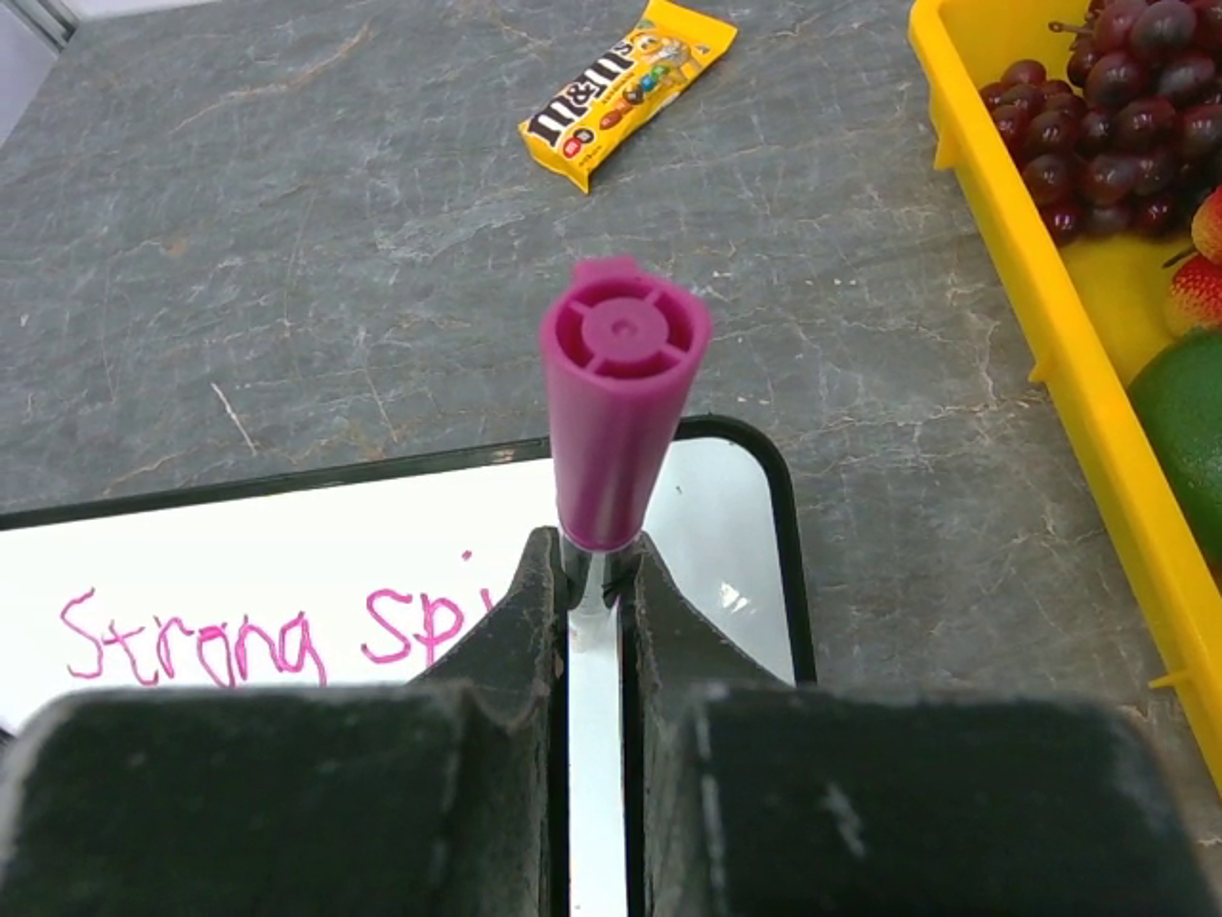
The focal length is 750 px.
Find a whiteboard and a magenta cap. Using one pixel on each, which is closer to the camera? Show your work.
Whiteboard: pixel (346, 577), depth ~ 22.2 cm
Magenta cap: pixel (625, 335), depth ~ 6.1 cm
Compare the depths: 6.1 < 22.2
Answer: magenta cap
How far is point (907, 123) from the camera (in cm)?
39.4
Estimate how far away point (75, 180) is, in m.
0.59
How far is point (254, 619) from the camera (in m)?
0.23
